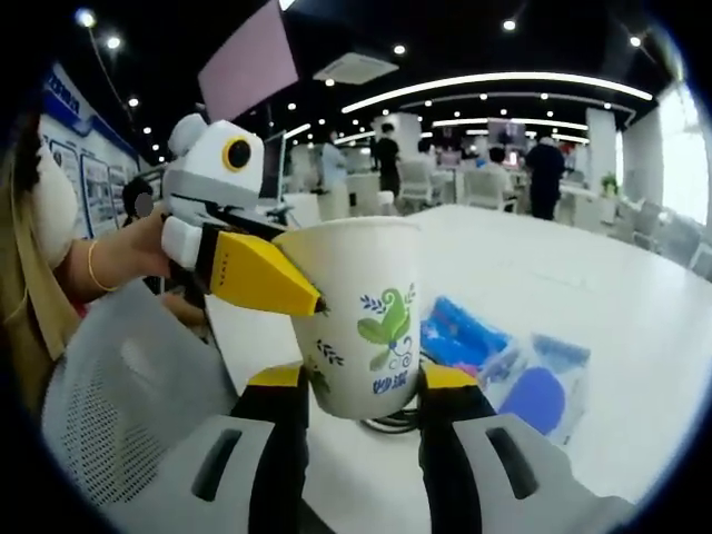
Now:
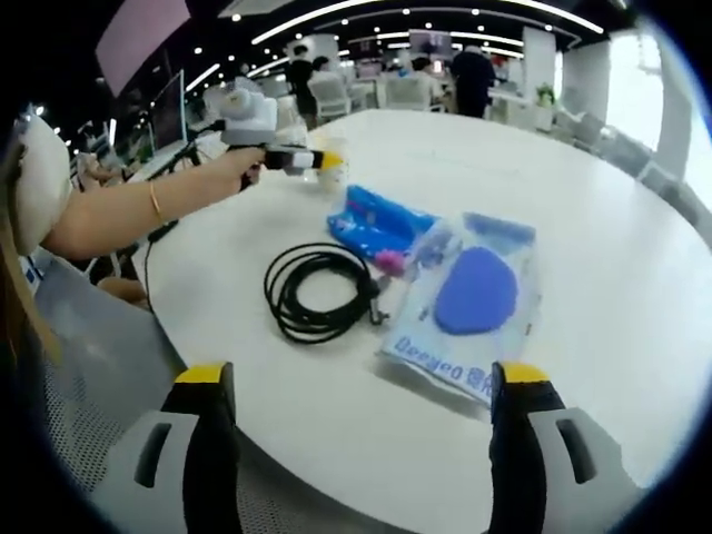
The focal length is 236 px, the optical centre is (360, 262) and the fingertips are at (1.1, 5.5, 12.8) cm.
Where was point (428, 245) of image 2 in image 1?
[499, 363]
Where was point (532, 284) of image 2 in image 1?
[578, 401]
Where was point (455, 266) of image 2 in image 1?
[518, 383]
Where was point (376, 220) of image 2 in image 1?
[458, 334]
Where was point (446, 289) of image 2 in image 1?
[507, 403]
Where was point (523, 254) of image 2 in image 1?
[575, 374]
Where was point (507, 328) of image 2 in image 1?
[550, 439]
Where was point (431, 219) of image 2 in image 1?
[504, 338]
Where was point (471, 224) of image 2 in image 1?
[537, 345]
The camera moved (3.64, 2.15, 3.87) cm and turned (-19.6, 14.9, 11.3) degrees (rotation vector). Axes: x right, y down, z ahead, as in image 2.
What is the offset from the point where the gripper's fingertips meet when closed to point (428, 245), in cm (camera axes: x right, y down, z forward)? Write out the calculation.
Same point in image 1: (499, 363)
Lens distortion: too large to triangulate
Depth by eye ~ 24.1 cm
Right of the camera ~ 7.1 cm
Down from the camera ~ -1.8 cm
Offset = (right, down, depth) - fingertips = (7.1, -1.8, 24.1) - (1.1, 5.5, 12.8) = (6.0, -7.3, 11.3) cm
If I closed now, would that point be between the fingertips? no
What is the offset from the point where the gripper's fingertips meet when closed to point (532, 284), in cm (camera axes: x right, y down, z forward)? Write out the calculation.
Same point in image 1: (578, 401)
Lens distortion: too large to triangulate
Depth by eye ~ 19.1 cm
Right of the camera ~ 17.2 cm
Down from the camera ~ 2.2 cm
Offset = (right, down, depth) - fingertips = (17.2, 2.2, 19.1) - (1.1, 5.5, 12.8) = (16.1, -3.3, 6.3) cm
If I closed now, would that point be between the fingertips? no
